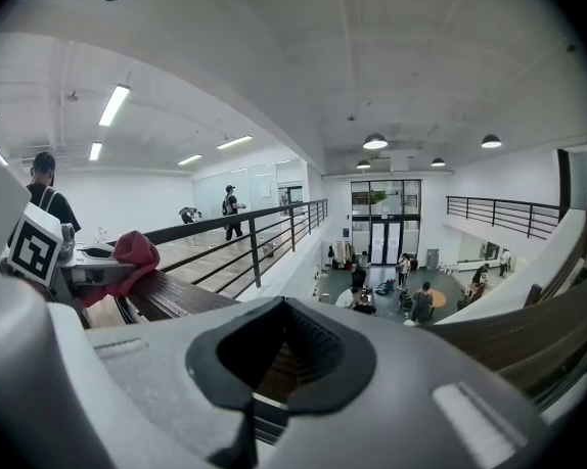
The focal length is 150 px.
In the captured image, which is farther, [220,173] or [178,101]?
[220,173]

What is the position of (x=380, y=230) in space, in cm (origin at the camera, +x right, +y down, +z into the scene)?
(428.0, -16.0, 703.0)

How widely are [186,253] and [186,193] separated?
3.913 meters

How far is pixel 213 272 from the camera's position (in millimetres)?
1082

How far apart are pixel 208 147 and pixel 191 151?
2.557ft

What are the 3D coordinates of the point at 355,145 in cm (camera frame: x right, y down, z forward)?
(258.1, -361.8, 553.4)

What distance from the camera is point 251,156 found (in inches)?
189.77

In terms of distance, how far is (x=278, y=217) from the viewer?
4.943 meters

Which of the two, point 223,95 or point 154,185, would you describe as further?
point 154,185

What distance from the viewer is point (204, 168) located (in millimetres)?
5426

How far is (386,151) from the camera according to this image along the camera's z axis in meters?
4.527

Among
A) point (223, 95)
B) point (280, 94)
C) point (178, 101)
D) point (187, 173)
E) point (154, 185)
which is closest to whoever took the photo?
point (223, 95)

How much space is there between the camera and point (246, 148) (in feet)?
15.716

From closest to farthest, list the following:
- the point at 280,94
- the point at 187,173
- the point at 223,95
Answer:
the point at 223,95 < the point at 280,94 < the point at 187,173

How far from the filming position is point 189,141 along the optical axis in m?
4.227

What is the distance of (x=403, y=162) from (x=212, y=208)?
7404mm

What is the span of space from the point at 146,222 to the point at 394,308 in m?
9.235

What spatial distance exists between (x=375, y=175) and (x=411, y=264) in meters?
4.614

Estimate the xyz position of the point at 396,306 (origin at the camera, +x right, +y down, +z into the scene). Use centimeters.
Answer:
(349.0, 246.7, 452.2)

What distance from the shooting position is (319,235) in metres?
3.871

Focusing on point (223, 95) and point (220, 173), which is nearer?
point (223, 95)

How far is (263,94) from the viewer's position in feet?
4.449

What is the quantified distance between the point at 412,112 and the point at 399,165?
1841 mm
